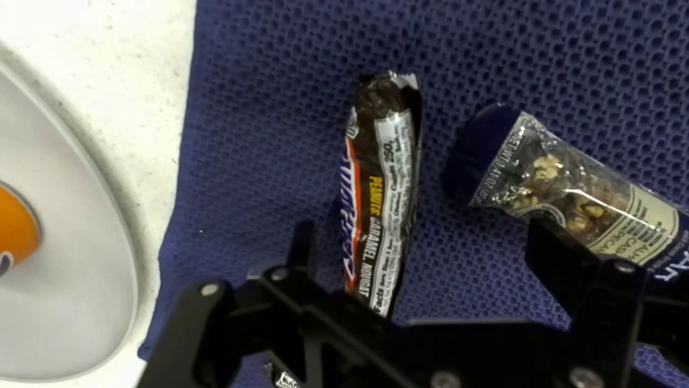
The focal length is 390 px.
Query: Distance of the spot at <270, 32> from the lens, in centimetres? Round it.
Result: 16 centimetres.
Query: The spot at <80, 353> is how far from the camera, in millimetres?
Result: 274 millimetres.
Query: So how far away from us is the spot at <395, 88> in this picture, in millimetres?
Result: 142 millimetres.
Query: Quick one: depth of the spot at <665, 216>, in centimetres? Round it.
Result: 16 centimetres.
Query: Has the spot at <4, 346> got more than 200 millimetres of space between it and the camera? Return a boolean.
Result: True
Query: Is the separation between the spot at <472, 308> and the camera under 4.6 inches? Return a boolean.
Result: False
